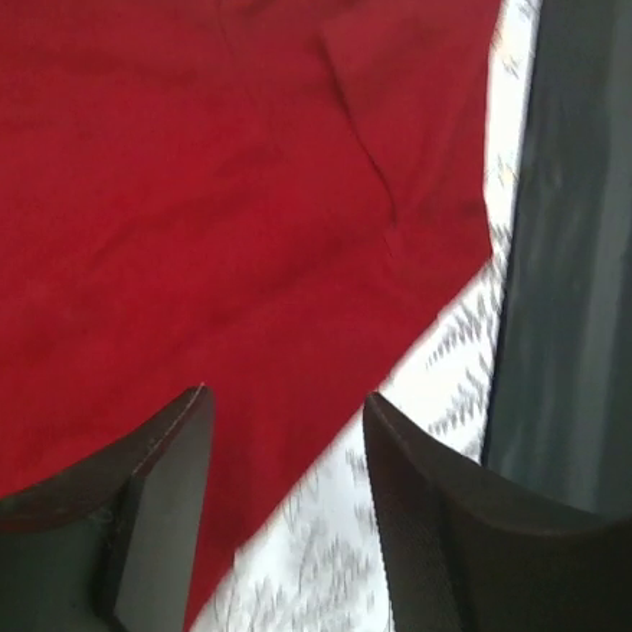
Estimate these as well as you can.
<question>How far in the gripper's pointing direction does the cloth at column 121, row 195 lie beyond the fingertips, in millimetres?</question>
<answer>Looking down the gripper's axis, the fingertips are behind the cloth at column 121, row 195 by 104 millimetres.</answer>
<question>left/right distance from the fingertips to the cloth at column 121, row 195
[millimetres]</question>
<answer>The left/right displacement of the cloth at column 121, row 195 relative to the tool tip is 66 millimetres left.</answer>
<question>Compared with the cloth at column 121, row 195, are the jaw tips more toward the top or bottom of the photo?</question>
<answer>The jaw tips are closer to the bottom edge than the cloth at column 121, row 195.</answer>
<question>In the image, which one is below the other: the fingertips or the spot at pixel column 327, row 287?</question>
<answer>The fingertips appear below the spot at pixel column 327, row 287 in the image.</answer>
